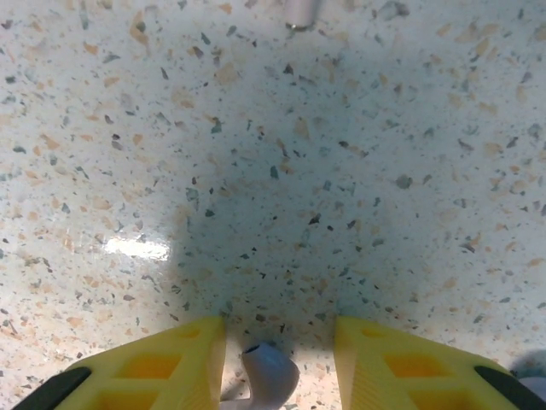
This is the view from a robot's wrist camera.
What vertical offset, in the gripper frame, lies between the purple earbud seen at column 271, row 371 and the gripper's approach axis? Down 0.6 cm
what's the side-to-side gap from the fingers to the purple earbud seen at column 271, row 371 Left 0.2 cm
